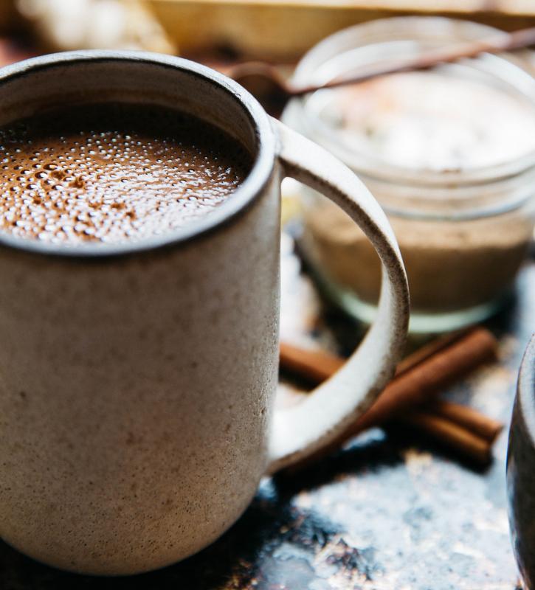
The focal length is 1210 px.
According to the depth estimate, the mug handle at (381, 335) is 305 millimeters from the camera.
